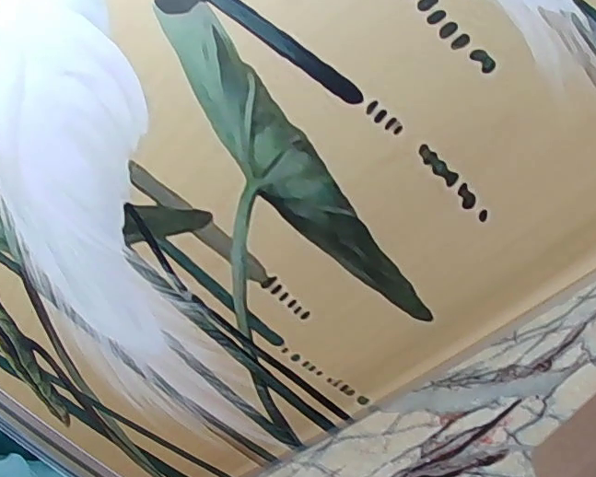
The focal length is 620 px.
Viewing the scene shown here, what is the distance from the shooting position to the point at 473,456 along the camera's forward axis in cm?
42.5

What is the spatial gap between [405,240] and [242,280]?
0.512 ft

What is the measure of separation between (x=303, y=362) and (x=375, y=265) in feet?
0.456

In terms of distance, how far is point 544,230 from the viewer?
480 millimetres

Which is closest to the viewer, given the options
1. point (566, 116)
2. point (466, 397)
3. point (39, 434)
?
point (566, 116)

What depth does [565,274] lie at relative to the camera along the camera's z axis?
1.610 ft

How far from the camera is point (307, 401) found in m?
0.634

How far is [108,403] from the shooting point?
71.0 cm

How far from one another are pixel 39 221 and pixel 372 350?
1.162ft

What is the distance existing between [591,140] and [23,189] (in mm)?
510

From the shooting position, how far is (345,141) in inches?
18.90

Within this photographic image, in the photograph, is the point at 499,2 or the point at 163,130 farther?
the point at 163,130

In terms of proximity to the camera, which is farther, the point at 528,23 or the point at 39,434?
the point at 39,434

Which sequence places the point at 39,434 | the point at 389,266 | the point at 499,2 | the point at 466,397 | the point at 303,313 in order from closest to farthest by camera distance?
the point at 499,2 < the point at 466,397 < the point at 389,266 < the point at 303,313 < the point at 39,434

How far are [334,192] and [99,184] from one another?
0.214m

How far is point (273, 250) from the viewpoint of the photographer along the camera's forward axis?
0.546m

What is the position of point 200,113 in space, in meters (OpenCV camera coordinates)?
(-0.079, -0.102, 0.492)

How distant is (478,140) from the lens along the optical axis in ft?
1.497

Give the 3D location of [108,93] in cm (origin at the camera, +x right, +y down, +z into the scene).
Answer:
(-16.0, -12.6, 49.6)

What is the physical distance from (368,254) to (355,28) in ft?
0.642

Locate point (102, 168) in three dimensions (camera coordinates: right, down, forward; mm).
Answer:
(-175, -66, 538)

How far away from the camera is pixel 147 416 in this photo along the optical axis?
27.72 inches

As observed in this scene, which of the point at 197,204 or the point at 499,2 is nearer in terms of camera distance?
the point at 499,2
